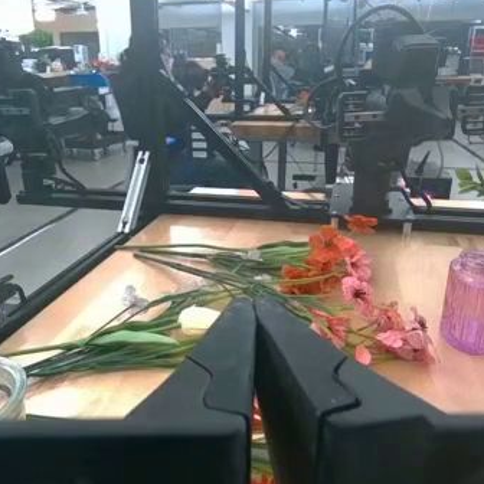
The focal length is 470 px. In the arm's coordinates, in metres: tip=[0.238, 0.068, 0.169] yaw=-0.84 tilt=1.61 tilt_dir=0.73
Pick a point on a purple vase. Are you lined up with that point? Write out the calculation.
Purple vase: at (477, 283)
Spot straight below the gripper: below the image
Offset right in the image ≈ 0.212 m
Offset up in the image ≈ 0.269 m
Image right, in the arm's axes = (cos(yaw), sin(yaw)) = (cos(-0.84), sin(-0.84)) = (0.667, -0.745)
Image up, in the arm's axes = (-sin(yaw), cos(yaw)) = (0.745, 0.667)
Move = offset right × image right + offset up × image up = 0.212 × (0.667, -0.745) + 0.269 × (0.745, 0.667) = (0.342, 0.021) m
Goal = tip + move = (0.238, 0.068) + (0.342, 0.021) = (0.580, 0.089) m
Distance to move = √(0.342² + 0.021²) = 0.343 m
Lined up (within 0.02 m)? 0.343 ≥ 0.02, so no
